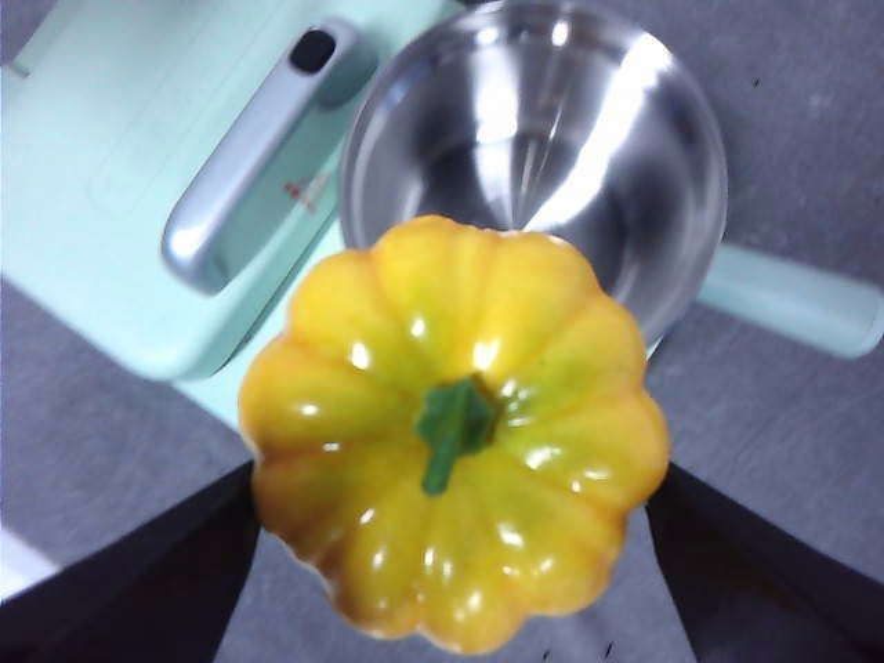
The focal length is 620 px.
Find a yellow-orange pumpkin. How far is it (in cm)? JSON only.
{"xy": [456, 427], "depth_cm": 9.5}
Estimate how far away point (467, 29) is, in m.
0.252
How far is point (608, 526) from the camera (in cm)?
10.0
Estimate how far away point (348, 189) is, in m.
0.257
